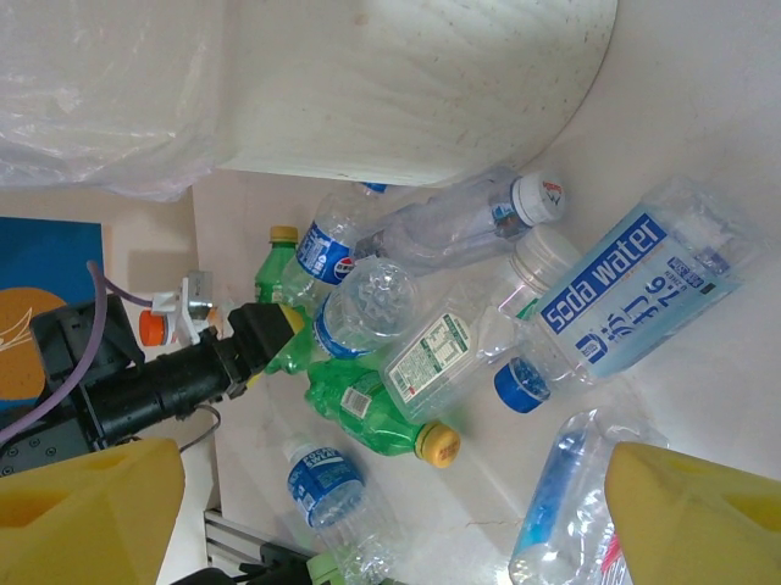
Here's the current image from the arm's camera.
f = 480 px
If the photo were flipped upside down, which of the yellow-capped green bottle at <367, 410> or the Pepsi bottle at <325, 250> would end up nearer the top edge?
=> The yellow-capped green bottle
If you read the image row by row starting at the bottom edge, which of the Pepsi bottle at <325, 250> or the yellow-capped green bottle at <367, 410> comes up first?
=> The yellow-capped green bottle
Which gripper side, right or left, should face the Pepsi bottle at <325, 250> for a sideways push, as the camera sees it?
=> Left
